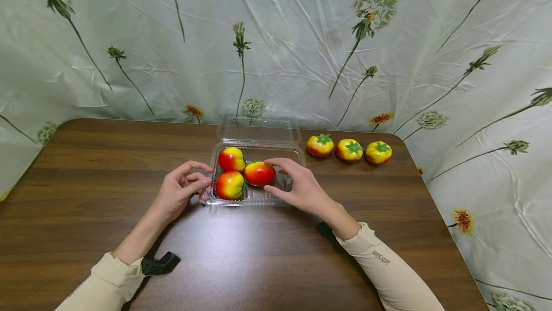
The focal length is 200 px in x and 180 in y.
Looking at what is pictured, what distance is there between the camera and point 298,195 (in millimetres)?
398

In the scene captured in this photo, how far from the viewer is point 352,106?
594 millimetres

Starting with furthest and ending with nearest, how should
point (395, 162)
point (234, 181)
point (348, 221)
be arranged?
point (395, 162)
point (234, 181)
point (348, 221)

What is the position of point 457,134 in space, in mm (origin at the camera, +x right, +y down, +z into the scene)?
(543, -70, 614)

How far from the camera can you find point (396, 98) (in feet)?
1.92

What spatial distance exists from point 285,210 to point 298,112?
34.8 centimetres

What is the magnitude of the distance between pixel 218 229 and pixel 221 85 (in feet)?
1.34

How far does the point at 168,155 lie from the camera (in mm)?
523

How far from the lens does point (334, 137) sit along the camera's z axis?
28.58 inches

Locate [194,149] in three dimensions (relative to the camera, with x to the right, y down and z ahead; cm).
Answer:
(-22.7, -1.7, 54.0)

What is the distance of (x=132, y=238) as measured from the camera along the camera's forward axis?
0.36 metres

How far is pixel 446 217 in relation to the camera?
552 mm

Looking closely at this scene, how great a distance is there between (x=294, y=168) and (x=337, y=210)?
124 mm

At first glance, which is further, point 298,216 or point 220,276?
point 298,216

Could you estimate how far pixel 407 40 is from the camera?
0.44 meters

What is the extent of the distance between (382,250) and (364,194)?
19.2cm

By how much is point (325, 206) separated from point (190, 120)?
53.0cm

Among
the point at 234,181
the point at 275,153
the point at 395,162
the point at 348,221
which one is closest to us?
the point at 348,221

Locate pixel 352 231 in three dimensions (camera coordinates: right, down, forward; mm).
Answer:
(137, 156, 375)

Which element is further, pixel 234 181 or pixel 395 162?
pixel 395 162

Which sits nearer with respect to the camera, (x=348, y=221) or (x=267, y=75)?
(x=348, y=221)

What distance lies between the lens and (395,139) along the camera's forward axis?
2.165 ft

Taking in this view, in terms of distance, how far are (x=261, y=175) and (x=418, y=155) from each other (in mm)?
635
